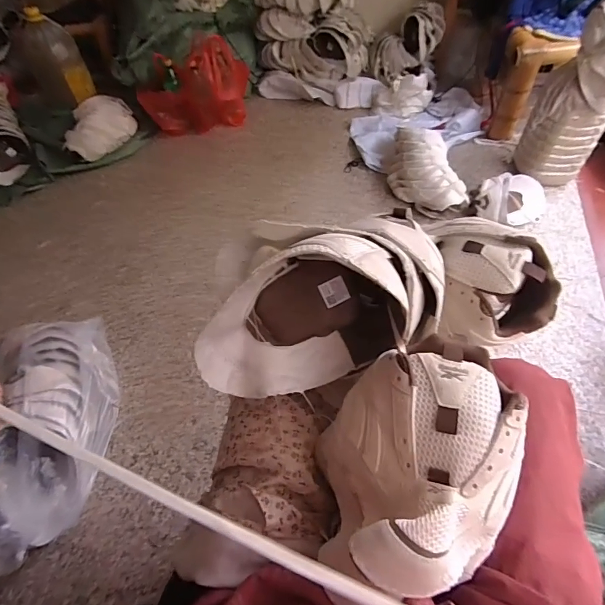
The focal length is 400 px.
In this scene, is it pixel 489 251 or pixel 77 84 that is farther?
pixel 77 84

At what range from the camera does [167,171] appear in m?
1.387

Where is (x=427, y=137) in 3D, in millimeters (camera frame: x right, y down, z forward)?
(393, -521, 1269)

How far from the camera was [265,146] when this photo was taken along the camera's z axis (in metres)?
1.556

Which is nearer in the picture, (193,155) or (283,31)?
(193,155)

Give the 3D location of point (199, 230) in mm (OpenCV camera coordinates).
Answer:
(-307, -215, 1206)

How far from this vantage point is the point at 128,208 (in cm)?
127.8

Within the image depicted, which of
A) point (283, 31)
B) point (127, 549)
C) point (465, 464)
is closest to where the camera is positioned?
point (465, 464)

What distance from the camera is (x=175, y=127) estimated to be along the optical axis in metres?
1.559

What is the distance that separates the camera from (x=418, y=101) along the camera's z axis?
5.168 feet

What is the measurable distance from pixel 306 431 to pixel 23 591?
0.666m

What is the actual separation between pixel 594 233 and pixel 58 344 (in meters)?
1.469

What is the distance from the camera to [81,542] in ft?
2.437

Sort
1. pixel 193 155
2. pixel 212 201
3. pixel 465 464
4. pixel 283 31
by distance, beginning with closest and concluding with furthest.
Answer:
pixel 465 464
pixel 212 201
pixel 193 155
pixel 283 31

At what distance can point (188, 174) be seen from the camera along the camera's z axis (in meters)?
1.398

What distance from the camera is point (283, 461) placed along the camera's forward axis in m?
0.386

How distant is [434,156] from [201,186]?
0.758 meters

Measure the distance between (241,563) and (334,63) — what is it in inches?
73.58

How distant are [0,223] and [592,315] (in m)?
1.753

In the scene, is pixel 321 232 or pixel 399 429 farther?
pixel 321 232

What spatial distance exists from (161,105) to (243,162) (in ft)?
1.327

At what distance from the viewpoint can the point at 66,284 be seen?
43.90 inches

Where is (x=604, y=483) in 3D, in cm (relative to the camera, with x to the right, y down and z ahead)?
(56.7, 34.1, 75.7)
